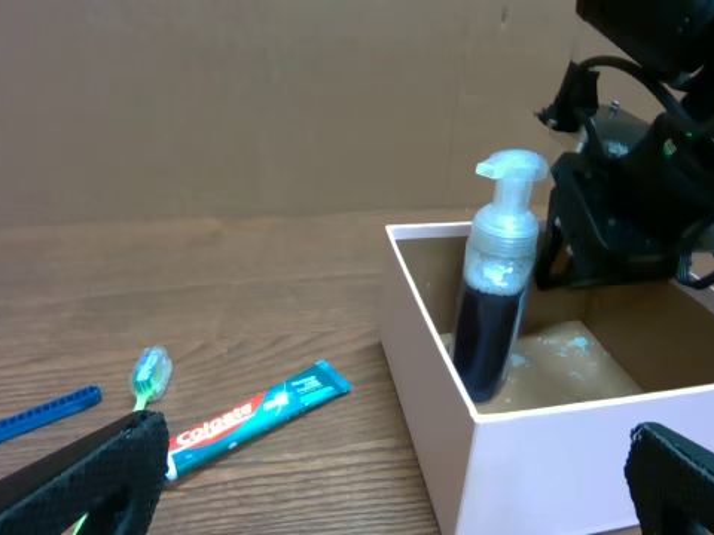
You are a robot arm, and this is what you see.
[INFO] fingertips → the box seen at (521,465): 143 millimetres
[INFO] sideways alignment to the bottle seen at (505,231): right 65 millimetres
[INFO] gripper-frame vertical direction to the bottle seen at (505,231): down
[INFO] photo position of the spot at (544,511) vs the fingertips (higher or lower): lower
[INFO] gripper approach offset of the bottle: 195 millimetres
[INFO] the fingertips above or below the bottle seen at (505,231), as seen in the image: below
